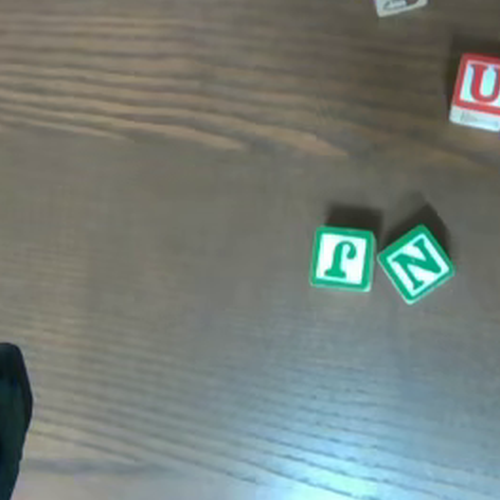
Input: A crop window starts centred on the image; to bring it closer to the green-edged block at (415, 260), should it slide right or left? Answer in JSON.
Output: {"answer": "right"}
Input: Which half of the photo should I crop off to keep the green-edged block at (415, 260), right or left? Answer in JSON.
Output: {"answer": "left"}
